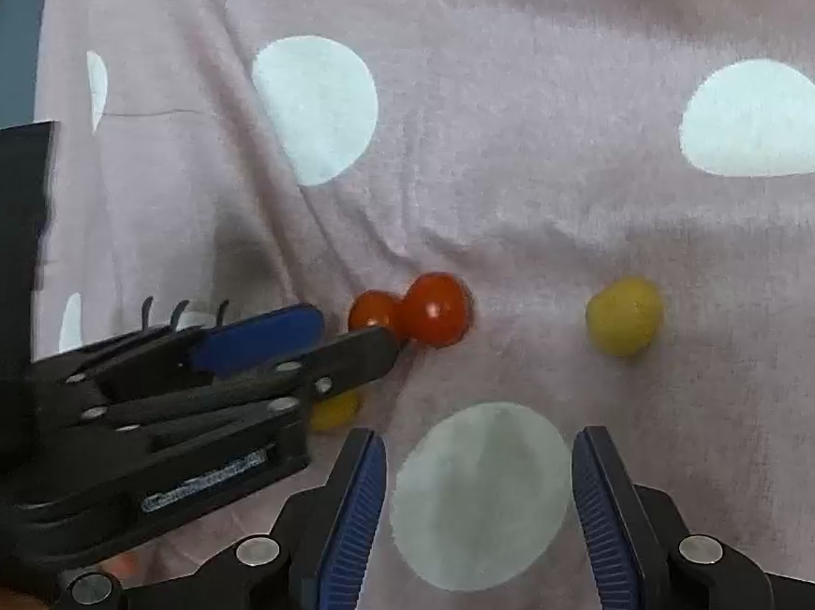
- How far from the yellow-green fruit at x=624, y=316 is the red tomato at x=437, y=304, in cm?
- roughly 7.7 cm
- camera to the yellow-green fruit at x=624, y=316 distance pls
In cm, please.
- The depth is 18.9 cm.
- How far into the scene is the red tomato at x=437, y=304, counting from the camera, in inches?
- It's 9.1 in away.
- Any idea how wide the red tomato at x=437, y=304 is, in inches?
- I'd put it at 1.1 in.
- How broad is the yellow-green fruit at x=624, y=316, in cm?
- About 2.7 cm.
